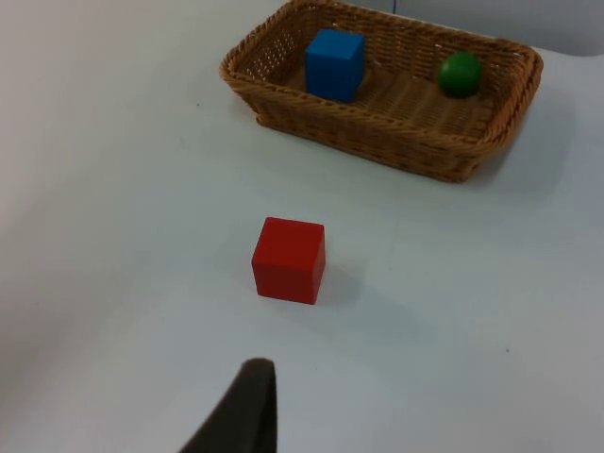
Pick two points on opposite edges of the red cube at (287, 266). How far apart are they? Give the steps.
Actual size ≈ 6.6 cm
Edge pixels: (282, 299), (295, 221)
Size in the image = √((295 − 282)² + (299 − 221)²) = 79 px
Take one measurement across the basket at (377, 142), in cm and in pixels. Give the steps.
Actual size ≈ 29.9 cm
Edge pixels: (232, 49), (521, 122)
Size in the image = √((521 − 232)² + (122 − 49)²) = 298 px
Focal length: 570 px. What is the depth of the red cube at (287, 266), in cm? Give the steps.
Depth = focal length × actual size / size in the image = 570 × 6.6 / 79 = 47.6 cm
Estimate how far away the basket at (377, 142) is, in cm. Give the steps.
Depth = focal length × actual size / size in the image = 570 × 29.9 / 298 = 57.2 cm
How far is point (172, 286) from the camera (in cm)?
49.2
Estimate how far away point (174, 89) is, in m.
0.68
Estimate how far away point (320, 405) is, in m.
0.42
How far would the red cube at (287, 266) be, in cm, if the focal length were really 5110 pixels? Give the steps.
Depth = focal length × actual size / size in the image = 5110 × 6.6 / 79 = 426.9 cm
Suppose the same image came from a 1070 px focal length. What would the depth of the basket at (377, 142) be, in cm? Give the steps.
Depth = focal length × actual size / size in the image = 1070 × 29.9 / 298 = 107.4 cm
